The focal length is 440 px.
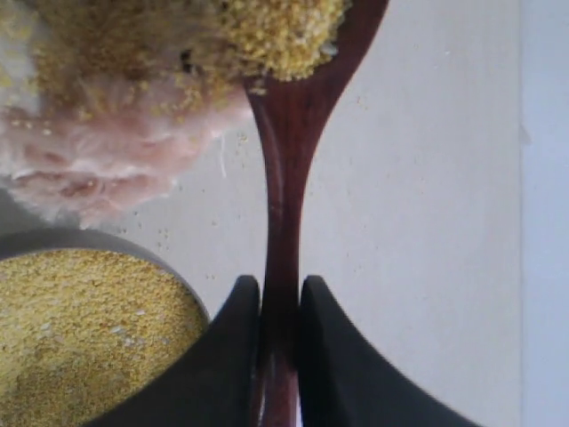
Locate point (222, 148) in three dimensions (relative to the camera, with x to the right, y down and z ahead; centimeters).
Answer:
(-4.0, -3.1, 28.9)

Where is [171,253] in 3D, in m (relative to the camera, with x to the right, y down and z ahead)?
(-0.072, 0.038, 0.284)

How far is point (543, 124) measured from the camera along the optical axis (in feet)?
1.59

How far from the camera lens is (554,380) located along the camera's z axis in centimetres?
65.5

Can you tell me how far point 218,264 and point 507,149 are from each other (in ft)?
1.18

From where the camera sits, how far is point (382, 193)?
0.39 m

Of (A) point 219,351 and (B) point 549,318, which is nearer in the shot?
(A) point 219,351

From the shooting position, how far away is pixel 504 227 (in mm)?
520

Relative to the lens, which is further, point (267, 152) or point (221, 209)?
point (221, 209)

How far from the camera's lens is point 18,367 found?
0.655 feet

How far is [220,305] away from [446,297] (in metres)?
0.28

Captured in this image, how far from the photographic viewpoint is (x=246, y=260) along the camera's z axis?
1.044 ft

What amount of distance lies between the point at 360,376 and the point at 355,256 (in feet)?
1.03

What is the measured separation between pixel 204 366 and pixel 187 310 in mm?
160

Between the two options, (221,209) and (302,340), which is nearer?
(302,340)

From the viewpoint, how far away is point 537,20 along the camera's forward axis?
43.4cm

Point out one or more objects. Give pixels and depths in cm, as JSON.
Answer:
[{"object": "bench", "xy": [427, 223], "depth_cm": 43.4}, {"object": "wooden spoon", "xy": [283, 178], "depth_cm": 10.2}]

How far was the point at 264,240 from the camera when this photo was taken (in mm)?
322
